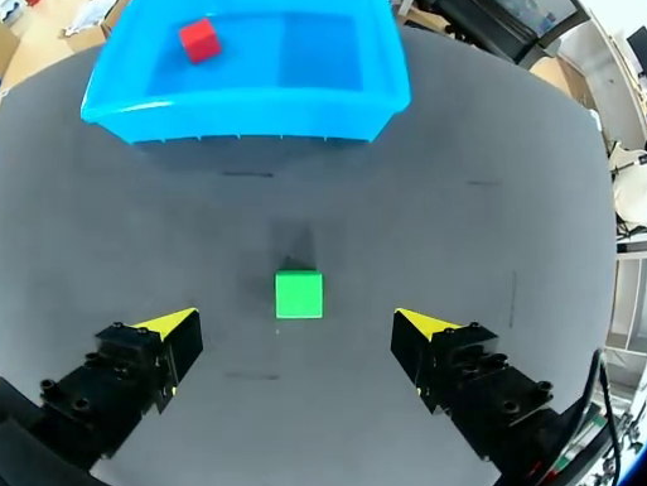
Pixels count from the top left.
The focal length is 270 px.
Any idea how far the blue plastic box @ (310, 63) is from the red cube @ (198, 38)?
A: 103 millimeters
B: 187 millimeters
A: 103 millimeters
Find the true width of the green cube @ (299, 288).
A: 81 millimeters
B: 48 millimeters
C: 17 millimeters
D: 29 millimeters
D: 29 millimeters
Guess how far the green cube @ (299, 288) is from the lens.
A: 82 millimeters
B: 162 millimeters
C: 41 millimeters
B: 162 millimeters
